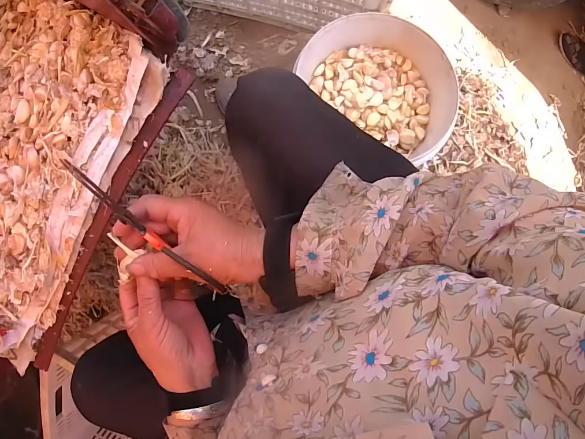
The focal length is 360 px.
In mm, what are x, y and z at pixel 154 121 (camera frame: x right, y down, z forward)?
(-163, -112, 384)

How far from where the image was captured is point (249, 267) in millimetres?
282

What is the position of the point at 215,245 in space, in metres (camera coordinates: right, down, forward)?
(-0.060, 0.021, 0.275)

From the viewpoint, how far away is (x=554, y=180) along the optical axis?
814mm

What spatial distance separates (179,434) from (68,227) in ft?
0.90

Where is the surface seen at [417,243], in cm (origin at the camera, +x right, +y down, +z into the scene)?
(9.2, 1.8, 25.3)

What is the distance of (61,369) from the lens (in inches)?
20.52

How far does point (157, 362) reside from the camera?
0.28 m

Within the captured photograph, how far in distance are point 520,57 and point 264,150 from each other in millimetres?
866

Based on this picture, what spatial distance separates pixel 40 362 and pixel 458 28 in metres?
1.16

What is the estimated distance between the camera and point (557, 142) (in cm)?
79.0

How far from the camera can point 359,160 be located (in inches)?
14.41

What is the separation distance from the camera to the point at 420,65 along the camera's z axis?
0.58 meters

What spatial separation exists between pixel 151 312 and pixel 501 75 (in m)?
0.92

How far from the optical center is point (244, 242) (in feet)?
0.92

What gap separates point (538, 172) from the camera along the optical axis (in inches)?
30.94

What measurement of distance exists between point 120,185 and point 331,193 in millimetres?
260
